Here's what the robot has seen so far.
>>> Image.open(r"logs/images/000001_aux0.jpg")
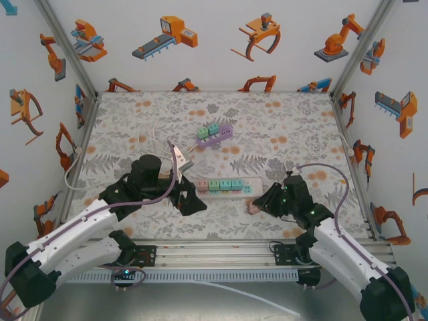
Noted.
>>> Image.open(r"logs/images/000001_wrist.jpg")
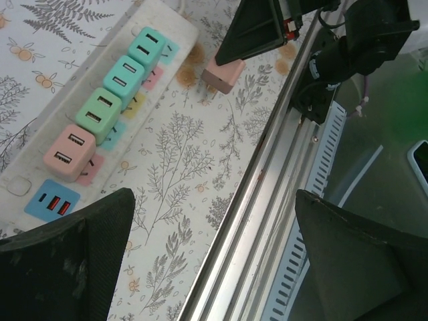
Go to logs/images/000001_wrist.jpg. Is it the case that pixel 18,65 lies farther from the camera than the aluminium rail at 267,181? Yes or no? No
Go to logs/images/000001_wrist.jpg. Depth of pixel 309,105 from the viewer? 43.0 centimetres
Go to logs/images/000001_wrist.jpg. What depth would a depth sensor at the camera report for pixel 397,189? 49.4 centimetres
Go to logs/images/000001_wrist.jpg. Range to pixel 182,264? 30.4 centimetres
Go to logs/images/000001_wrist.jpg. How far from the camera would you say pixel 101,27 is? 32.2 centimetres
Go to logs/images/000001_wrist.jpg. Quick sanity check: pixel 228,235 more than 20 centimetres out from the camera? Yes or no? Yes
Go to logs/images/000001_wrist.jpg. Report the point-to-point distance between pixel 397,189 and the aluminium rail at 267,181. 29.9 centimetres
